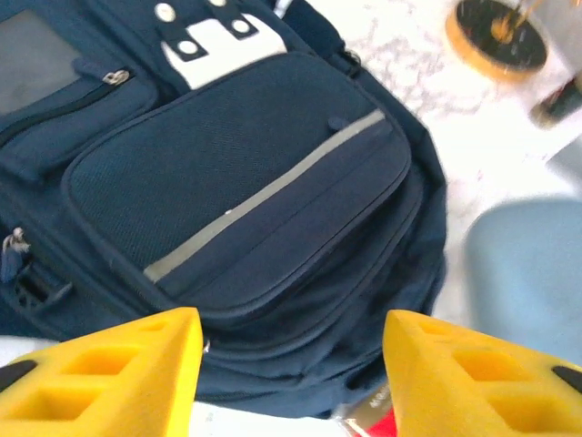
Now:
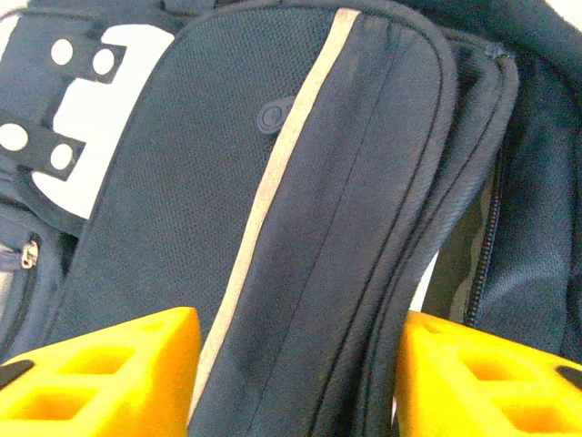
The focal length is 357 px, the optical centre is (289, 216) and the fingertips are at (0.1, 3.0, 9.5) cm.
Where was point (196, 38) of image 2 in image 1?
[304, 62]
